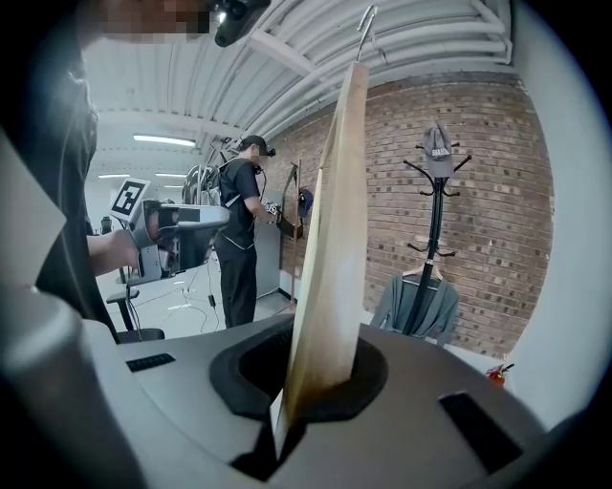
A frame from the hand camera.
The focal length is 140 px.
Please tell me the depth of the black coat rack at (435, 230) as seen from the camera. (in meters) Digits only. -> 0.614
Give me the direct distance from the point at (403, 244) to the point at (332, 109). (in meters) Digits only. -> 1.618
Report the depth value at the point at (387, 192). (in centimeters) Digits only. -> 103.4
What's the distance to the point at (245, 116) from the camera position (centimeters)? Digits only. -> 191.8
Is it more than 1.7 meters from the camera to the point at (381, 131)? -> no
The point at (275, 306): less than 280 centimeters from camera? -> yes
